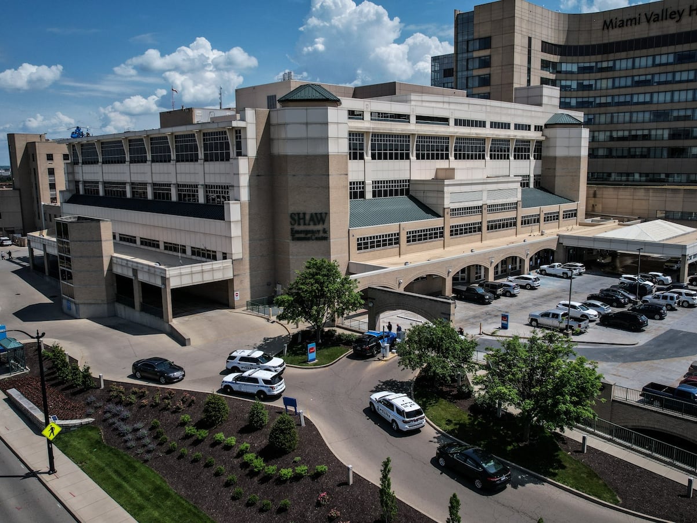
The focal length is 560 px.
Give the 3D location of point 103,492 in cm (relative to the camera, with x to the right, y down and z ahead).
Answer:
(-1199, 1133, 2802)

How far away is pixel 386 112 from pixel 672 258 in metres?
42.8

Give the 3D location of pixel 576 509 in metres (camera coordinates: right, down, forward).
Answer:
(9.91, 10.76, 23.96)

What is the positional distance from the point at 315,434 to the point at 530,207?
177 ft

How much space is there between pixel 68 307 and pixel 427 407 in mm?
41730

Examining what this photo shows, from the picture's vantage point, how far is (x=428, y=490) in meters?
25.4

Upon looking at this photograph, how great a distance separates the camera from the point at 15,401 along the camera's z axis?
125 feet

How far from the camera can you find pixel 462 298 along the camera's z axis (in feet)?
189

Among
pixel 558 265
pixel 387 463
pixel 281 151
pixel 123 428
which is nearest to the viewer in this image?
pixel 387 463

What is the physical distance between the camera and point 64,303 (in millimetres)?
58775

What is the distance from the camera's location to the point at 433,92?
73.1 m

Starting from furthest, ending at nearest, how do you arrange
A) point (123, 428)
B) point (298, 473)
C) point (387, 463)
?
point (123, 428) → point (298, 473) → point (387, 463)

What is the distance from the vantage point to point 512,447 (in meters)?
28.7

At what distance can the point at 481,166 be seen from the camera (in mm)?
72532

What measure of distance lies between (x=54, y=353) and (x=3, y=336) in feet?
38.9

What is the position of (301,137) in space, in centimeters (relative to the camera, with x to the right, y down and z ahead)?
(-437, -1153, 5228)

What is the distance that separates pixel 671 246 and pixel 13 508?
6302 cm

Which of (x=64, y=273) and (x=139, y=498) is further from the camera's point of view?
(x=64, y=273)

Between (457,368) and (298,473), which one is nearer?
(298,473)

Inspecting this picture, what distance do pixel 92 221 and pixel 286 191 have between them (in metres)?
19.9

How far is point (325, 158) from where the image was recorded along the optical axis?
171 feet

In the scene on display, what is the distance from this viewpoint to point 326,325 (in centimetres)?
4806

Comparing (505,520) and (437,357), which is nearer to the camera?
(505,520)
